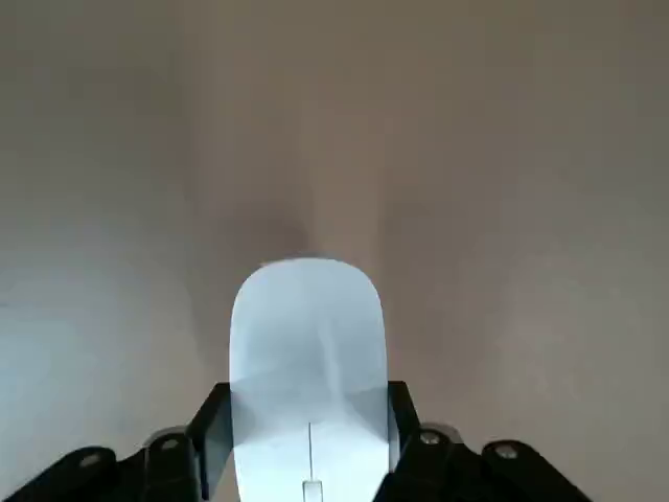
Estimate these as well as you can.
what's the real distance point 474,460 to the white mouse located at 308,346
Give it in cm. Just the number. -> 6.6
what's the real distance point 417,455 to point 81,483
Give it in cm. Just the number. -> 7.7
what's the real distance point 457,251 to point 427,139
Give it in cm. Just the number. -> 6.2
what's the real distance point 252,410 to point 69,22
Give it in cm. Just the number. -> 21.9
